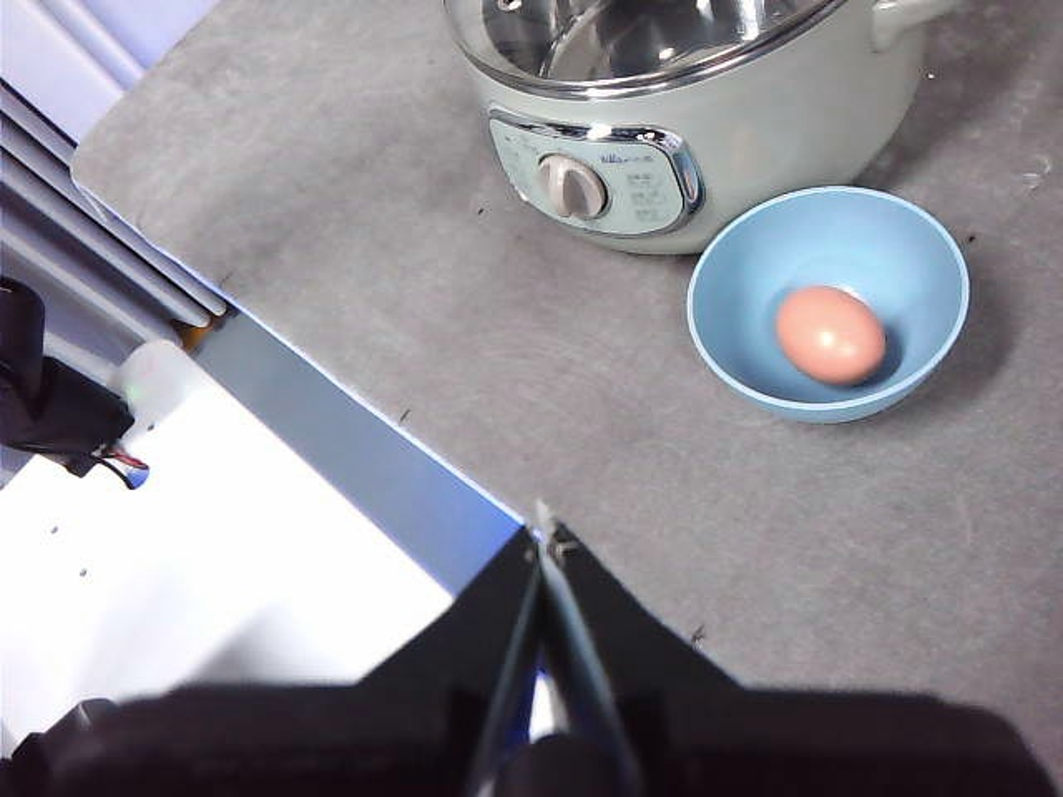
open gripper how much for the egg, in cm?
5.3 cm
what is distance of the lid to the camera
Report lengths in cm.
44.3 cm
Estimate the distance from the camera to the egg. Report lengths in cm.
35.5 cm
